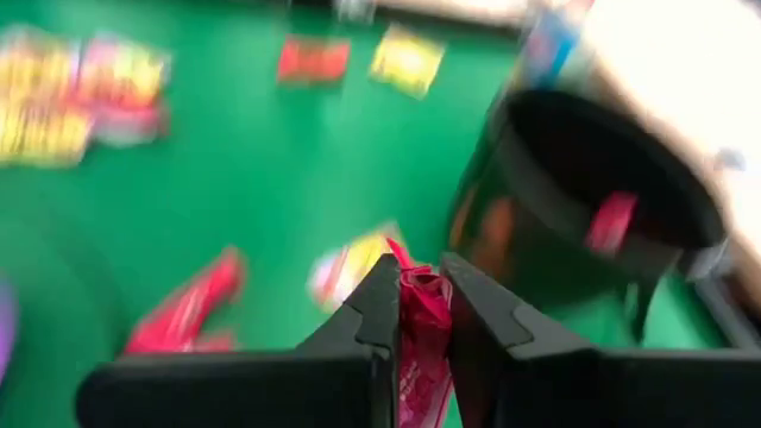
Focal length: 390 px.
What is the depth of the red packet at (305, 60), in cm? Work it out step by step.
Real size ≈ 7.6 cm
Endpoints: (279, 59), (346, 63)
Size in the image = √((346 - 279)² + (63 - 59)²) = 67 px
Depth = focal length × real size / size in the image = 390 × 7.6 / 67 = 44.2 cm
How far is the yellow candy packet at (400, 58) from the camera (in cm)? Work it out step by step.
Real size ≈ 8.4 cm
Endpoints: (377, 48), (435, 74)
Size in the image = √((435 - 377)² + (74 - 48)²) = 64 px
Depth = focal length × real size / size in the image = 390 × 8.4 / 64 = 51.2 cm
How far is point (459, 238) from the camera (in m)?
0.318
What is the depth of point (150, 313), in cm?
26.0
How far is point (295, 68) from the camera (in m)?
0.442
